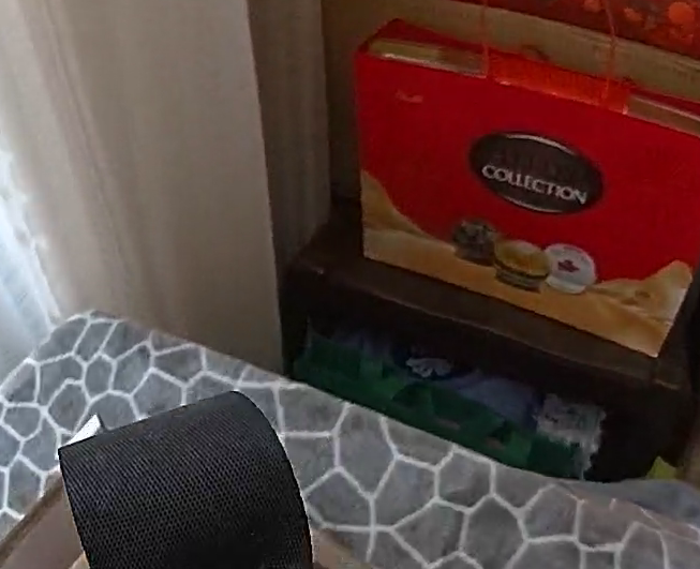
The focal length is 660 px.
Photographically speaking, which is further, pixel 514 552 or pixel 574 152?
pixel 574 152

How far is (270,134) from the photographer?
0.670 meters

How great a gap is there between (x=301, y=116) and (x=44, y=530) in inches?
20.78

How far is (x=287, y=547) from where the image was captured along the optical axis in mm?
110

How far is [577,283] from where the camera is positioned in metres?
0.604

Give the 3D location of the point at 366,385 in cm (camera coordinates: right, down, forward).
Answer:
(1.6, 9.5, 62.7)

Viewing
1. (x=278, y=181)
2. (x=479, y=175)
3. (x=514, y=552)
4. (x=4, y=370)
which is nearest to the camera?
(x=514, y=552)

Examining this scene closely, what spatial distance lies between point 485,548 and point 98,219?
294 mm

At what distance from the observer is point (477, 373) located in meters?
0.732

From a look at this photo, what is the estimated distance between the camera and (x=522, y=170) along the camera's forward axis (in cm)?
55.1

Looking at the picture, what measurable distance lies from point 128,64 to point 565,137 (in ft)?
1.098

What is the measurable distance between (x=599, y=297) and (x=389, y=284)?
0.213 m

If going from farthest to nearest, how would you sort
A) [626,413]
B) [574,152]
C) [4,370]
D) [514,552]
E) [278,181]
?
[278,181], [626,413], [574,152], [4,370], [514,552]

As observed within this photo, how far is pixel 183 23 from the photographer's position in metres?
0.415

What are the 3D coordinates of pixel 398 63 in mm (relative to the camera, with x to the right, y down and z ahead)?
(45, -184, 529)

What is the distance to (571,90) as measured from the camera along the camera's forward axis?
49.7cm

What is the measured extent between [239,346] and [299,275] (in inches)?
4.23

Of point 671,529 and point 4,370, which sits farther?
point 4,370

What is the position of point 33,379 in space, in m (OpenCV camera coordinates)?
(-0.183, 0.052, 0.349)

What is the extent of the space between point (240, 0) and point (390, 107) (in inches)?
6.65

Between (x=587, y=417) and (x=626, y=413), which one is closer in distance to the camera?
(x=626, y=413)

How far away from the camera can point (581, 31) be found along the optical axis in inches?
21.11

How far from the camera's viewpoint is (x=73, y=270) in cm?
38.8
